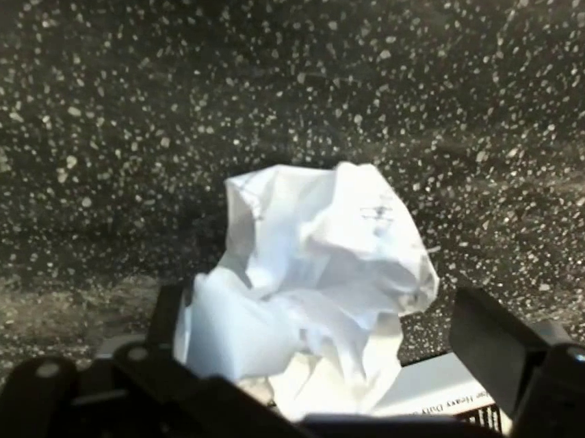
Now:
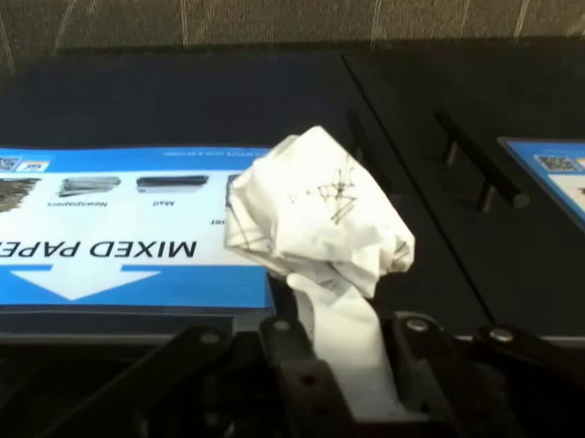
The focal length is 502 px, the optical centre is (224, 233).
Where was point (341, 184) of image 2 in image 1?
moved
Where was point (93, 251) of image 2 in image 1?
out of view
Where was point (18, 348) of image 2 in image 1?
out of view
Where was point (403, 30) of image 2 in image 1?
out of view
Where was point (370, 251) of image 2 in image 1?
moved
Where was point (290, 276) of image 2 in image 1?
moved
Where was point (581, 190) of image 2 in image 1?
out of view
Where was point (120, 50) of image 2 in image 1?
out of view
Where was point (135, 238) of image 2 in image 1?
out of view
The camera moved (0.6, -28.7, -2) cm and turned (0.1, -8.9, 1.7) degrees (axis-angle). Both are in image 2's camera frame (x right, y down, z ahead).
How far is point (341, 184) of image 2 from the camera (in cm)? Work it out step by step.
Match in image 1: it moved, so can't triangulate
Depth ≈ 15.5 cm
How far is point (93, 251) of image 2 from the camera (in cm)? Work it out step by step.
Match in image 1: out of view, so can't triangulate
Depth ≈ 33.4 cm
